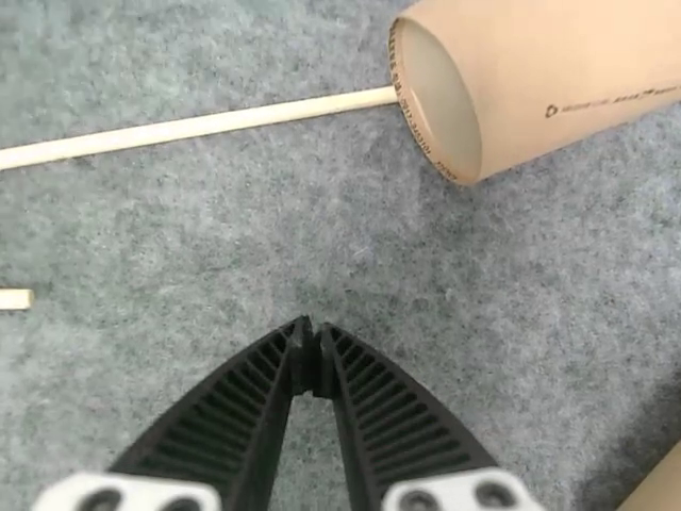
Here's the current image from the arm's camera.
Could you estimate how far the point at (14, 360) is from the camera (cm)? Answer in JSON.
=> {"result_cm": 13.5}
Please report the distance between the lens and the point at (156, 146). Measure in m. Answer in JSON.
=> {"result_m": 0.153}
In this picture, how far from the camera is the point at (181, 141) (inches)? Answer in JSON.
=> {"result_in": 6.1}
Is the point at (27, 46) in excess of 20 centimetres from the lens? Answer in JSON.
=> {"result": false}
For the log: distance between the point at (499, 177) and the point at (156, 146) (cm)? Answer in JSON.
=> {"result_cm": 11.6}
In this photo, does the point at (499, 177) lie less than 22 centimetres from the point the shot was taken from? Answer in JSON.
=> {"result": true}
